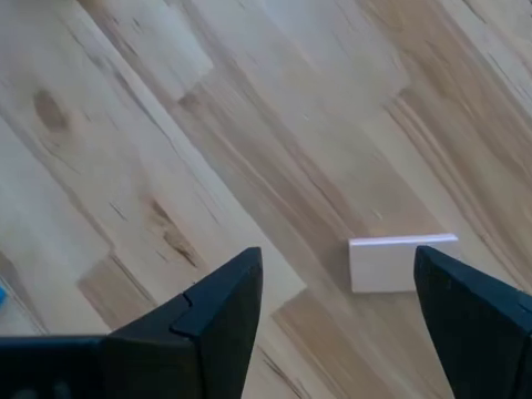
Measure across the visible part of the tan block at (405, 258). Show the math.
Real size ≈ 3.3 cm
Opposite edges: (404, 236), (407, 291)
Size in the image = sqrt((407 - 404)^2 + (291 - 236)^2) = 55 px
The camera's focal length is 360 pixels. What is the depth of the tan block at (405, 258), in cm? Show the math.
Depth = focal length * real size / size in the image = 360 * 3.3 / 55 = 21.6 cm
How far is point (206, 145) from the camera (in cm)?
23.1
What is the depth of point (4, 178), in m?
0.254
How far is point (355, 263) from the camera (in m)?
0.214
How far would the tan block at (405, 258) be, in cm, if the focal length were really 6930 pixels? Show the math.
Depth = focal length * real size / size in the image = 6930 * 3.3 / 55 = 415.8 cm
